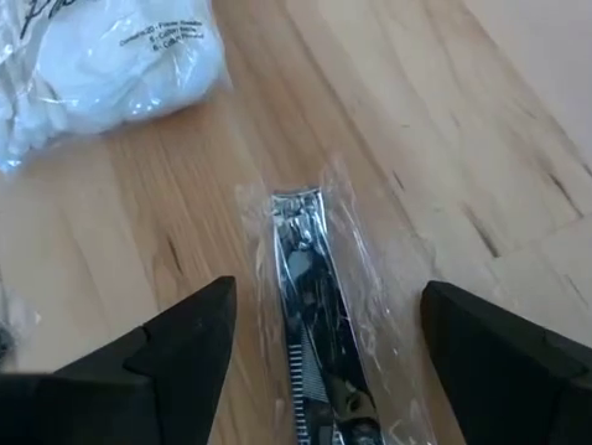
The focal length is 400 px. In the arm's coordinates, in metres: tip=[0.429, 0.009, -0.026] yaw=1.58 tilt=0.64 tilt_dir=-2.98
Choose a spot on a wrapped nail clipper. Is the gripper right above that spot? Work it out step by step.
Wrapped nail clipper: at (310, 298)
Going straight down, the gripper lands at: (330, 293)
Error right in the image ≈ -0.005 m
Error up in the image ≈ -0.003 m
Image right, in the arm's axes = (cos(yaw), sin(yaw)) = (cos(1.58), sin(1.58)) = (-0.009, 1.000)
Image up, in the arm's axes = (-sin(yaw), cos(yaw)) = (-1.000, -0.009)
Move = error right × image right + error up × image up = -0.005 × (-0.009, 1.000) + (-0.003) × (-1.000, -0.009) = (0.003, -0.005) m
New position = tip + move = (0.429, 0.009) + (0.003, -0.005) = (0.432, 0.004) m
Distance to move = √(0.003² + (-0.005)²) = 0.006 m
Lined up (within 0.02 m)? 0.006 < 0.02, so yes
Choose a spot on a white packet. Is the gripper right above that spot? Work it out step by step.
White packet: at (93, 68)
Going straight down, the gripper lands at: (330, 293)
Error right in the image ≈ -0.062 m
Error up in the image ≈ 0.059 m
Image right, in the arm's axes = (cos(yaw), sin(yaw)) = (cos(1.58), sin(1.58)) = (-0.009, 1.000)
Image up, in the arm's axes = (-sin(yaw), cos(yaw)) = (-1.000, -0.009)
Move = error right × image right + error up × image up = -0.062 × (-0.009, 1.000) + 0.059 × (-1.000, -0.009) = (-0.058, -0.063) m
New position = tip + move = (0.429, 0.009) + (-0.058, -0.063) = (0.371, -0.054) m
Distance to move = √((-0.058)² + (-0.063)²) = 0.086 m
Lined up (within 0.02 m)? 0.086 ≥ 0.02, so no
